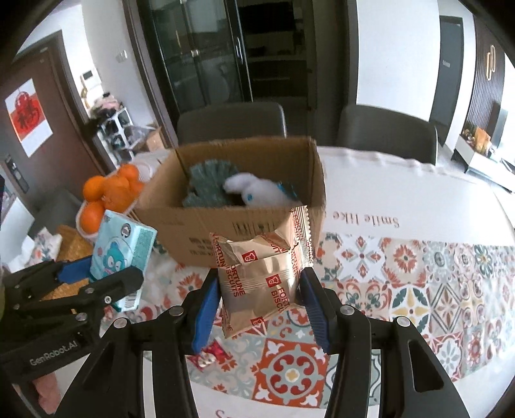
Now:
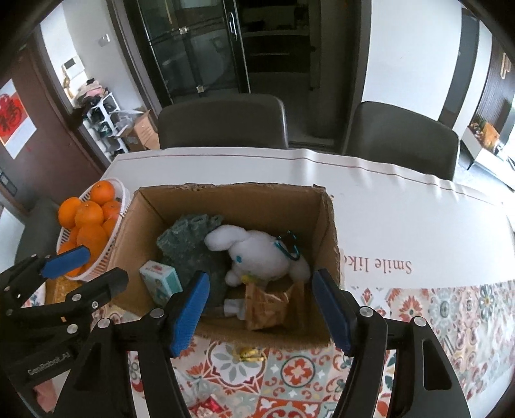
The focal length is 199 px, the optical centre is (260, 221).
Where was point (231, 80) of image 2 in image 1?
[236, 101]
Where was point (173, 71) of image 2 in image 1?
[182, 93]
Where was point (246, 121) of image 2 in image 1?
[253, 122]
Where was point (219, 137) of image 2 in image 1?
[230, 137]
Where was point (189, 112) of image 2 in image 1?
[205, 116]
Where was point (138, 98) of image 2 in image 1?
[151, 114]
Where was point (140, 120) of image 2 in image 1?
[152, 135]
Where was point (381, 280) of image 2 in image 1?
[372, 231]
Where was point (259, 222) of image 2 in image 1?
[265, 173]
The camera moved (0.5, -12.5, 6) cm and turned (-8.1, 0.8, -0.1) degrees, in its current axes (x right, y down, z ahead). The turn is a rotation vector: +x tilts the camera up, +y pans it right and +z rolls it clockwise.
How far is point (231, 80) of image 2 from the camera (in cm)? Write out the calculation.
In image 1: (236, 101)
Lens distortion: too large to triangulate
Depth ≈ 108.7 cm
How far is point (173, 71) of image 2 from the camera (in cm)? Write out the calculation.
In image 1: (182, 93)
Lens distortion: too large to triangulate
Depth ≈ 103.5 cm
